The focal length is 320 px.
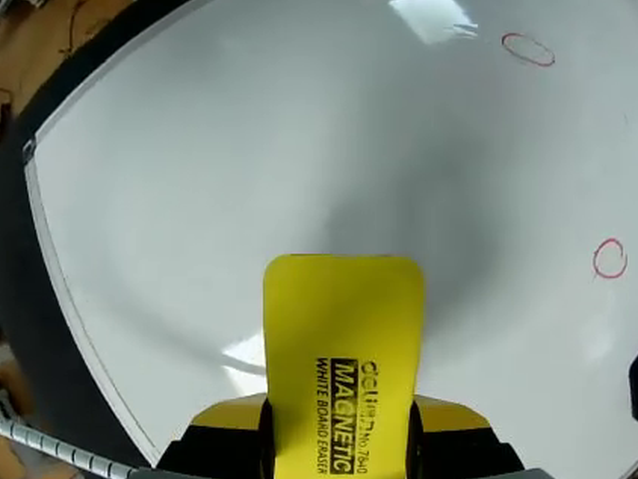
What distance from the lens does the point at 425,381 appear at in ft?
0.527

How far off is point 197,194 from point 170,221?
0.076 ft

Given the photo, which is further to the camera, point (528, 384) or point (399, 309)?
point (528, 384)

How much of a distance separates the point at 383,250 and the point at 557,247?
11.3cm

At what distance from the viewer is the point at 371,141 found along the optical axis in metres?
0.167

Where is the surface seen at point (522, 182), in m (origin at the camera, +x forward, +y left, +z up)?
(0.160, -0.120, 0.036)

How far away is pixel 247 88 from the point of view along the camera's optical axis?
0.172m

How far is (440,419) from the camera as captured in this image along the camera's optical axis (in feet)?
0.248

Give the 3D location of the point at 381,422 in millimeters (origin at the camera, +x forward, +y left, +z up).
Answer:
(83, -18, -55)

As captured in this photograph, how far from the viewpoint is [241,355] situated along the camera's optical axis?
168 mm

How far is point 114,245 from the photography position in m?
0.176

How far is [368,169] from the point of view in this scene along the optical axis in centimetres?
16.6

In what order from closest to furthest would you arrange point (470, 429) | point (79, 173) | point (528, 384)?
1. point (470, 429)
2. point (528, 384)
3. point (79, 173)

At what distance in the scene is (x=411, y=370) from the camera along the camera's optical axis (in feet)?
0.277

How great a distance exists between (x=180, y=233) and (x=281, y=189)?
6.4 cm

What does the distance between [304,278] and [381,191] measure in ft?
0.305

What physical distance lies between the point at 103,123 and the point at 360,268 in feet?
0.697

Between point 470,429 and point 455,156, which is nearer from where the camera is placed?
point 470,429

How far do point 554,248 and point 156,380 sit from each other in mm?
265

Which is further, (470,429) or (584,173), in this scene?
(584,173)

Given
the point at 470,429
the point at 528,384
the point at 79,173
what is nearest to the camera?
the point at 470,429

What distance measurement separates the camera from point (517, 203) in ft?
0.524

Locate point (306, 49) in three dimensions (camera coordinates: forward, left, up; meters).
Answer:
(0.171, 0.010, 0.117)
